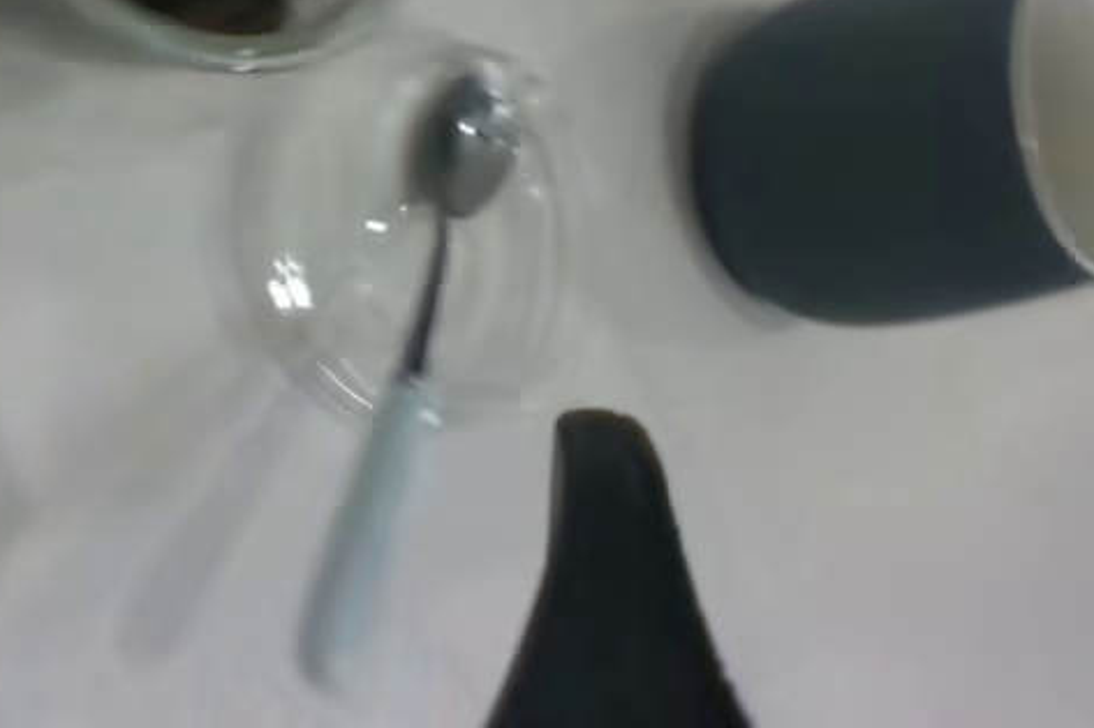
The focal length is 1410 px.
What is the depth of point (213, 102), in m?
0.28
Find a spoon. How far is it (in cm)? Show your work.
Pixel: (468, 137)
Edges: (307, 676), (484, 80)
Size in pixels = √((484 − 307)² + (676 − 80)²) = 622 px
True size ≈ 13.8 cm
Depth = focal length × true size ÷ size in pixels = 1410 × 13.8 ÷ 622 = 31.3 cm
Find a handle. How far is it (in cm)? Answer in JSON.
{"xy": [338, 625], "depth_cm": 28.5}
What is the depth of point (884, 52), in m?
0.35
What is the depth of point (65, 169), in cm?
25.6
